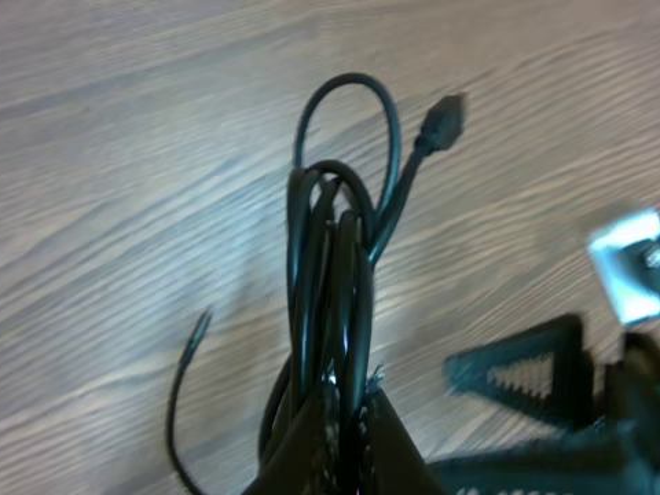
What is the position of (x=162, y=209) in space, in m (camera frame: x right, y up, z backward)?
(-0.128, 0.029, -0.351)

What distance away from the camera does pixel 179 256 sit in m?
0.347

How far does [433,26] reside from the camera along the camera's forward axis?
0.432 meters

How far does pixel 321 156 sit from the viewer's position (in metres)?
0.385

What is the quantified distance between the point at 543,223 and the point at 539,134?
93 millimetres

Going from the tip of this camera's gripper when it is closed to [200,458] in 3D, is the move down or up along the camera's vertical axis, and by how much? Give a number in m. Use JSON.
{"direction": "down", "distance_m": 0.119}

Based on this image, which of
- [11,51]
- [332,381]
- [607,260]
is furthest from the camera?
[11,51]

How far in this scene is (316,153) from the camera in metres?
0.385

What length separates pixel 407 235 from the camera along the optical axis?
0.389 metres

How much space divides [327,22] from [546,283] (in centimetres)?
31.7

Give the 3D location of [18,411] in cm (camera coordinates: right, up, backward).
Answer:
(-20.9, -11.1, -31.0)

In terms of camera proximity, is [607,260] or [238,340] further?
[238,340]

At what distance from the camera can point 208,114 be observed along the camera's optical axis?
1.216 ft

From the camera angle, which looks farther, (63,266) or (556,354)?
(63,266)

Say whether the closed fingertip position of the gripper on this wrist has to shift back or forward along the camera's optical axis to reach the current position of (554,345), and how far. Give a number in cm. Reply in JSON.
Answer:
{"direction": "forward", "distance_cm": 13.4}

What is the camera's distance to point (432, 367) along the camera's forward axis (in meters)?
0.373

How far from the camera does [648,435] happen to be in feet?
0.441

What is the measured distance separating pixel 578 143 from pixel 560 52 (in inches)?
4.02

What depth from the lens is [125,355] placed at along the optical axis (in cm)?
32.8

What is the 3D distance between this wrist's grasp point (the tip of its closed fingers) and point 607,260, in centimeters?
11.7

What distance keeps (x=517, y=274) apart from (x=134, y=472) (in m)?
0.349

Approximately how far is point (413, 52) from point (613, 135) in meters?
0.236

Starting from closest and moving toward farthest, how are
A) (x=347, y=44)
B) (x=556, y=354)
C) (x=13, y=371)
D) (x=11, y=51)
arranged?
(x=556, y=354) < (x=13, y=371) < (x=11, y=51) < (x=347, y=44)

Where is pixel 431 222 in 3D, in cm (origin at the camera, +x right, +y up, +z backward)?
(9.1, 2.3, -39.6)

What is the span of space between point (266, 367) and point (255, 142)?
18.2 cm

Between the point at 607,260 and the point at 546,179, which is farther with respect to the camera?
the point at 546,179

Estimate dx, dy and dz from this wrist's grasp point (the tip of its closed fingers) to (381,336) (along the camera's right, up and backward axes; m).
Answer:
(0.039, -0.040, -0.274)
